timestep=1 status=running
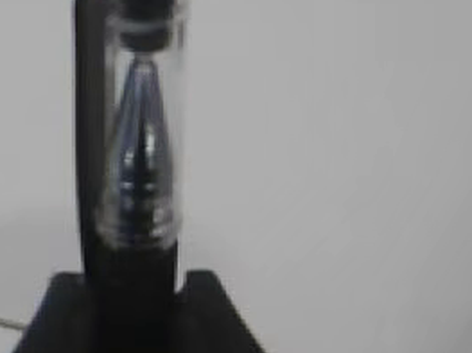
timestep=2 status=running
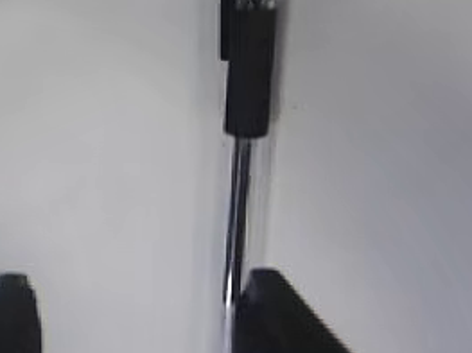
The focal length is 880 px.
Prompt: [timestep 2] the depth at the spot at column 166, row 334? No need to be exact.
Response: Estimated at 23cm.

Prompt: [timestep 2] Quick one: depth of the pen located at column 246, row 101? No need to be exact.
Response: About 20cm from the camera.

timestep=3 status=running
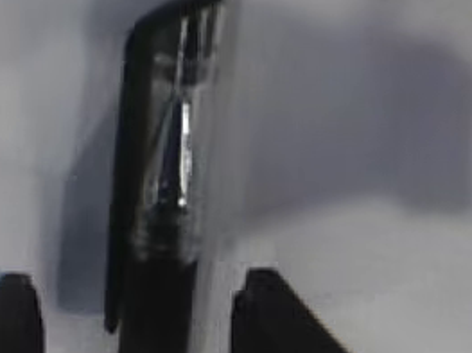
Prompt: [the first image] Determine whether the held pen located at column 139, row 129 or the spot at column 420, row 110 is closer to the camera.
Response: The held pen located at column 139, row 129, I think.

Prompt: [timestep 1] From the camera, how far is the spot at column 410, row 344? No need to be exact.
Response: About 30cm from the camera.

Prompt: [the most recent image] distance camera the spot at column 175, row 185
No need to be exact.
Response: The spot at column 175, row 185 sits about 12cm away.

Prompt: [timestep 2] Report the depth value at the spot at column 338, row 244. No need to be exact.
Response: Maybe 22cm.

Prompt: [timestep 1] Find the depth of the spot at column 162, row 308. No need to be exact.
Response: The camera is 11cm from the spot at column 162, row 308.

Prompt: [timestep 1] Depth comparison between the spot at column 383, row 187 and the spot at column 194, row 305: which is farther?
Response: It would be the spot at column 383, row 187.

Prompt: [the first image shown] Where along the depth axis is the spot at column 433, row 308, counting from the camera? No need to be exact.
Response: The camera is 31cm from the spot at column 433, row 308.

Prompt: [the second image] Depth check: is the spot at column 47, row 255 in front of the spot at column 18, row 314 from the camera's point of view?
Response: No.

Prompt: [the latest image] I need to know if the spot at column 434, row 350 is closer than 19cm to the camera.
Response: Yes.

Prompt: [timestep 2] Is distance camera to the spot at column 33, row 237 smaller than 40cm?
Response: Yes.

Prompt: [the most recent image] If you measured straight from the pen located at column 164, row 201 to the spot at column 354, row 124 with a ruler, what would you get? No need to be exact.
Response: Somewhere around 3cm.

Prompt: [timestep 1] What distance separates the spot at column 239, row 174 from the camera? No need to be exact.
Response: About 34cm.

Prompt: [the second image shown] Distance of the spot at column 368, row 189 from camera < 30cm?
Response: Yes.

